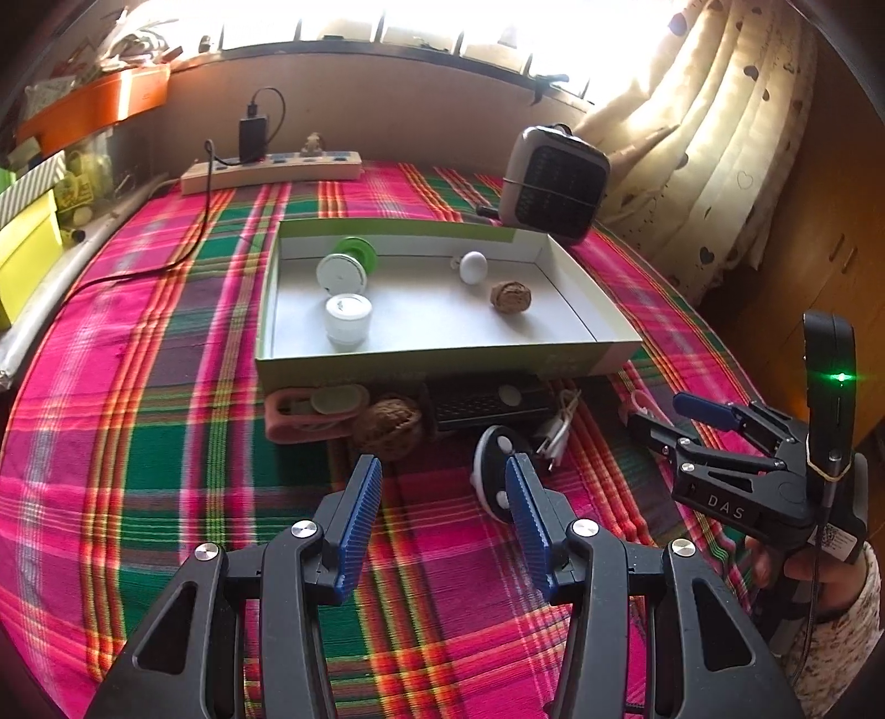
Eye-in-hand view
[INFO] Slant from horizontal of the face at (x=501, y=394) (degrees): 3
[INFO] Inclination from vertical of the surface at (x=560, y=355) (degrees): 1
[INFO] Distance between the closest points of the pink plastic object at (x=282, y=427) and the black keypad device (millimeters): 28
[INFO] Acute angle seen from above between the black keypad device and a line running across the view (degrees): 15
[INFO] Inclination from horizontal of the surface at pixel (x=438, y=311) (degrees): 0
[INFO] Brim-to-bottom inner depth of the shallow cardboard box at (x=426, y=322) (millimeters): 34
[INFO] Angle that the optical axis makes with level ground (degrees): 45
